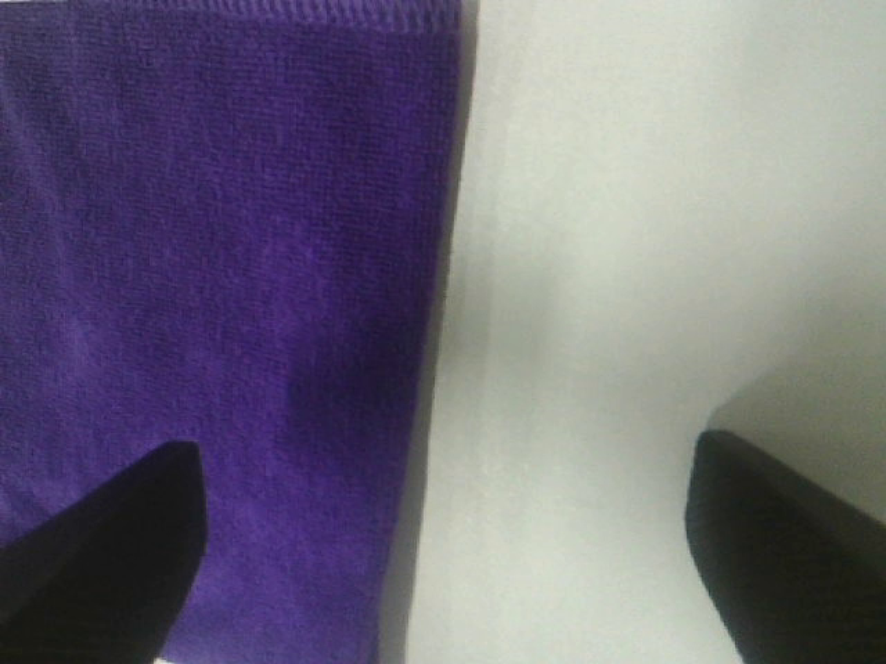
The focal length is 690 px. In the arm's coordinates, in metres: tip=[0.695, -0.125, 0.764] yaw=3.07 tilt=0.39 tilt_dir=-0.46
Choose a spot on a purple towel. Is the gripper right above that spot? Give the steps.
Purple towel: pixel (223, 166)
Spot straight below the gripper: (478, 443)
Offset right in the image ~ -0.051 m
Offset up in the image ~ 0.054 m
Image right, in the arm's axes = (cos(yaw), sin(yaw)) = (cos(3.07), sin(3.07)) = (-0.997, 0.072)
Image up, in the arm's axes = (-sin(yaw), cos(yaw)) = (-0.072, -0.997)
Move = offset right * image right + offset up * image up = -0.051 * (-0.997, 0.072) + 0.054 * (-0.072, -0.997) = (0.047, -0.058) m
Target = tip + move = (0.695, -0.125) + (0.047, -0.058) = (0.742, -0.183) m
Distance to move = sqrt(0.047**2 + (-0.058)**2) = 0.075 m
Lined up (within 0.02 m)? 0.075 >= 0.02, so no
